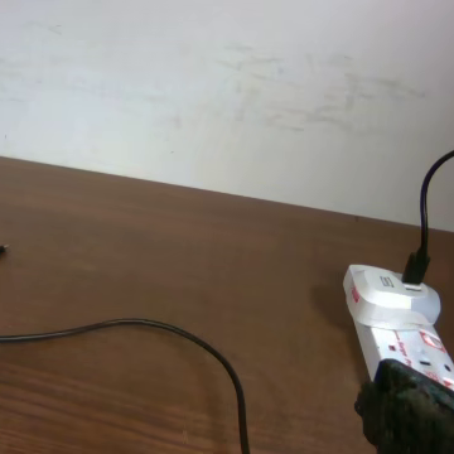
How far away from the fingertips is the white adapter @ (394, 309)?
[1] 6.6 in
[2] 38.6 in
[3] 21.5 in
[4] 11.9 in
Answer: [4] 11.9 in
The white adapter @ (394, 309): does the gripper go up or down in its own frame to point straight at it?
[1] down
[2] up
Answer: [1] down
